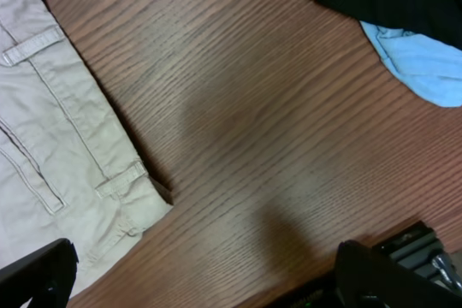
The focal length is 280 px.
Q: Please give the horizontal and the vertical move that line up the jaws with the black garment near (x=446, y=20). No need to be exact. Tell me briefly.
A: The offset is 8 inches right and 3 inches up.
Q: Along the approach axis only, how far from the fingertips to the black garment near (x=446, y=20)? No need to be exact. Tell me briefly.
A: Estimated 7 inches.
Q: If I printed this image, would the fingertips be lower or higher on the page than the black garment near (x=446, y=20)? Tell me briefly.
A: In the image, the fingertips appear lower than the black garment near (x=446, y=20).
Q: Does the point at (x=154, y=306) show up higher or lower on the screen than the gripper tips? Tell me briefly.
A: In the image, the point at (x=154, y=306) appears lower than the gripper tips.
